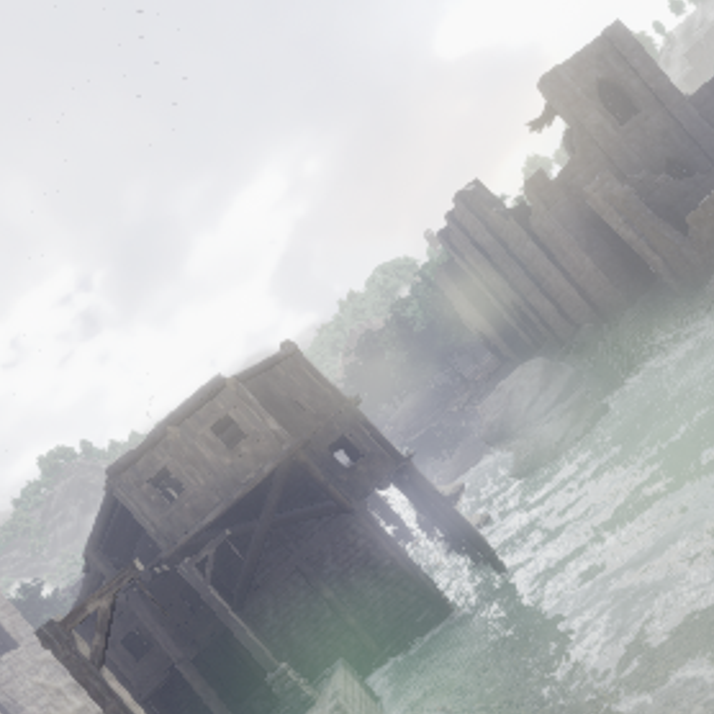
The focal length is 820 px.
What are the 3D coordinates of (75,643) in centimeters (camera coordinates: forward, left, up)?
(1116, 362, -380)

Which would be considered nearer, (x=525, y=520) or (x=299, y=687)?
(x=299, y=687)

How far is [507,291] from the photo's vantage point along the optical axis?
196 ft

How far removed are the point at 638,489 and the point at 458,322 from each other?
181 feet

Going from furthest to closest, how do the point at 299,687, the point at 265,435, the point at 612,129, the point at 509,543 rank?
the point at 612,129, the point at 509,543, the point at 265,435, the point at 299,687

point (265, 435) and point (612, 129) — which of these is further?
point (612, 129)

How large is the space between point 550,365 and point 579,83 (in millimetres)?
16113

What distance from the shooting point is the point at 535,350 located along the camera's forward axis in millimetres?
63772

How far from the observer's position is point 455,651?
71.0ft

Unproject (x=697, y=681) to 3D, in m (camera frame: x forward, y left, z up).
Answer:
(11.51, -5.09, -4.84)

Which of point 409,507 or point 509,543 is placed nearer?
point 509,543

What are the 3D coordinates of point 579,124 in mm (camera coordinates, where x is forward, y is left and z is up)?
(45583, -12692, 12980)

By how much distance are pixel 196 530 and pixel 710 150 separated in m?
36.4

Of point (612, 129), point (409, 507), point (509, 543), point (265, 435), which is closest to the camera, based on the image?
point (265, 435)

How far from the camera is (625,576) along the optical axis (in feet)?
57.9

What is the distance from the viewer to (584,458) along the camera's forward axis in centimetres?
3213

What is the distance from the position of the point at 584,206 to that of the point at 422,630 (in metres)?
27.5

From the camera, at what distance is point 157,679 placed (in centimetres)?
2847

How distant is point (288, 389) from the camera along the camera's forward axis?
91.3ft

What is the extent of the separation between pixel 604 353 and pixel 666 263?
8428mm

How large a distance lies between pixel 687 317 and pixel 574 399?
8.49 m

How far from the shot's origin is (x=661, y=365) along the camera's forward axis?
114ft

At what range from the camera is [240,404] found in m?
25.4
